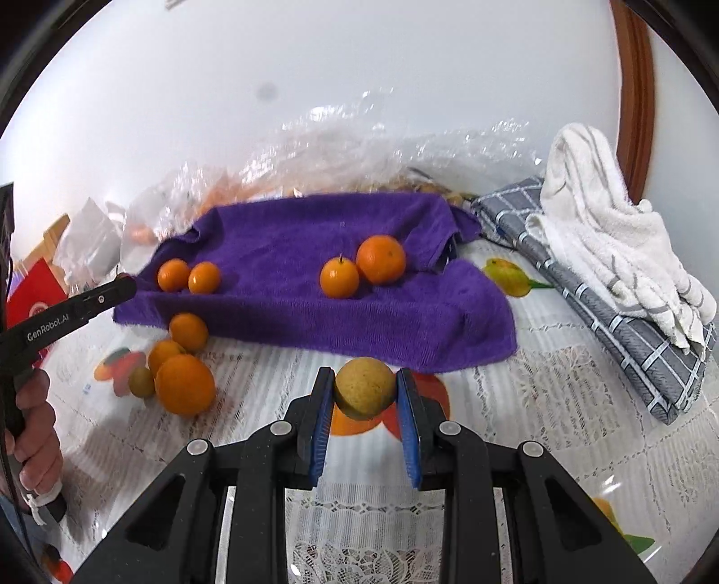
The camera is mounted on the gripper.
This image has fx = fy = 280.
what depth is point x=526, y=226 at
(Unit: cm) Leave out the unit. 24.5
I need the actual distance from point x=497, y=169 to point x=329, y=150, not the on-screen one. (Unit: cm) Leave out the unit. 23.5
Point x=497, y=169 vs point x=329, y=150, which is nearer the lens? point x=497, y=169
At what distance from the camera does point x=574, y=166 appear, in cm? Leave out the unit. 20.4
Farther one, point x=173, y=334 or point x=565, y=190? point x=565, y=190
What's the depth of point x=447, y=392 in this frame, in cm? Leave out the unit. 15.7
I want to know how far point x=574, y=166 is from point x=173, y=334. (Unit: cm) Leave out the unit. 41.0
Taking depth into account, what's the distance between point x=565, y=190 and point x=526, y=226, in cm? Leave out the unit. 10.5
